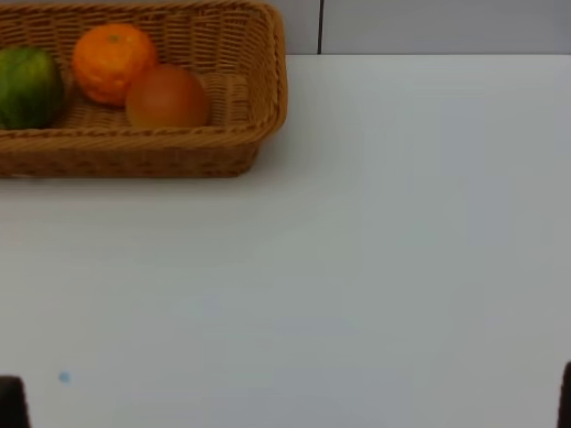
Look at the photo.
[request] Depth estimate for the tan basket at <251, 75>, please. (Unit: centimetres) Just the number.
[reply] 60.3
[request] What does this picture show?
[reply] A brown wicker container holding round fruit-like and vegetable-like items sits on a white surface, with dark gripper tips at the lower edges.
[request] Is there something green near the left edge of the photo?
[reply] Yes, there is a green rounded item at the upper left.
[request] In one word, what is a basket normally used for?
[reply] Storage
